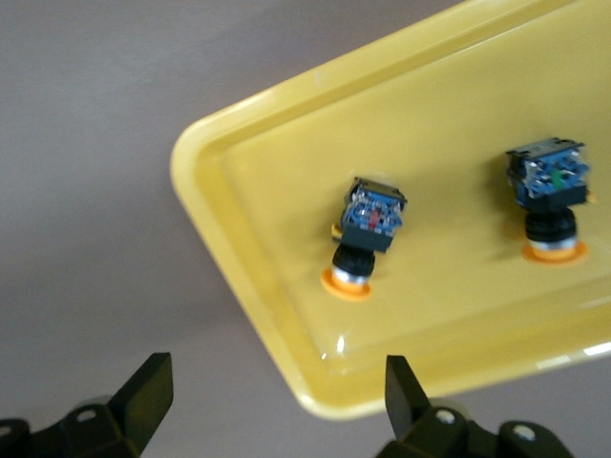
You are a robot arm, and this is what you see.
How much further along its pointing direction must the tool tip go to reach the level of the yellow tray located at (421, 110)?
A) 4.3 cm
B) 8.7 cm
B)
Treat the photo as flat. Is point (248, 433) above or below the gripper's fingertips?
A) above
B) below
B)
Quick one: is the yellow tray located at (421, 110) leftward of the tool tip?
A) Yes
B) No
B)
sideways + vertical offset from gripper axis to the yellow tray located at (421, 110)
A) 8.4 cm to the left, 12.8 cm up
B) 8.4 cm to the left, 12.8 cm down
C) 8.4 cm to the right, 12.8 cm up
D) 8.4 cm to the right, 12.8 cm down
C)
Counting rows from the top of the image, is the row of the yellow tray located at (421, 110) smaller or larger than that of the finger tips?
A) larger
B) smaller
B)
